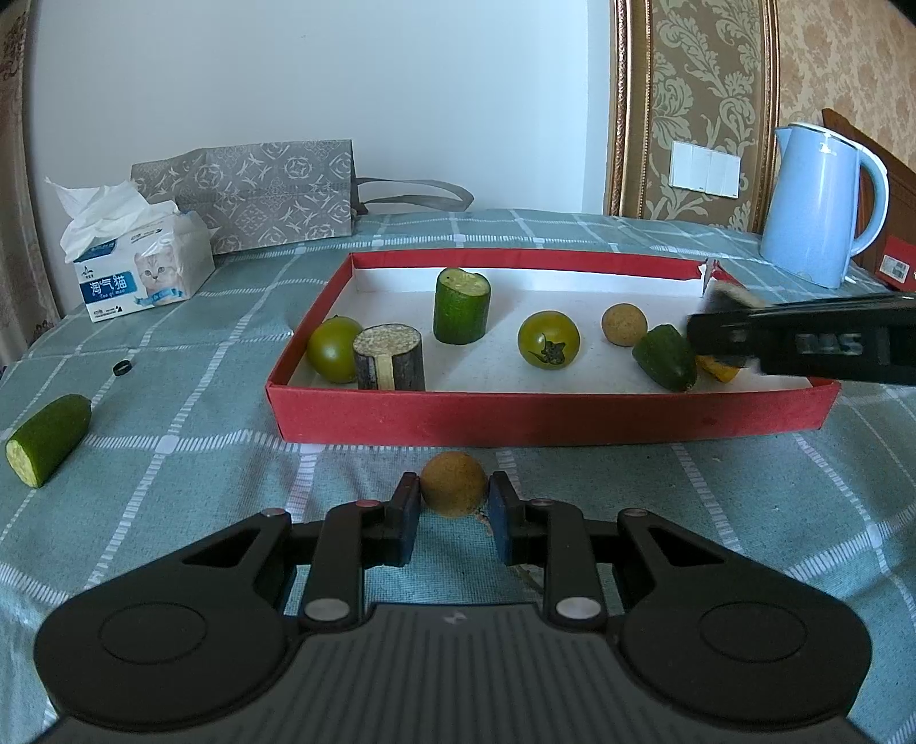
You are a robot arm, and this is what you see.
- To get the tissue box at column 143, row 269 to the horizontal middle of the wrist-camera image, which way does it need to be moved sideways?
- right
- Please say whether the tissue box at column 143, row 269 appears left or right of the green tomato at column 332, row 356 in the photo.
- left
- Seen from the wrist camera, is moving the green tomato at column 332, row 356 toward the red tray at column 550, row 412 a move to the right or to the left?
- right
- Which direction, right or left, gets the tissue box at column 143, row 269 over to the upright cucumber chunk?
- right
